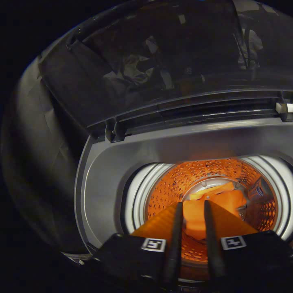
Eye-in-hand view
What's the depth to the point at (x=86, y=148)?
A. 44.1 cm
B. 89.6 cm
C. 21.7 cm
C.

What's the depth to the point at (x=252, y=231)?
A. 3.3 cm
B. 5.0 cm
B.

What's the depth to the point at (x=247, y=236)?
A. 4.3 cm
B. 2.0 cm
A.

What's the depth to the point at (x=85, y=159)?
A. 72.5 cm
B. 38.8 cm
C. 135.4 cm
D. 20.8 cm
D.

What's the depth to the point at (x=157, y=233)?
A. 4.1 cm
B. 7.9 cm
B.

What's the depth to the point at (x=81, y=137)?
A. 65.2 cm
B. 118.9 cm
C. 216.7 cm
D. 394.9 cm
A.

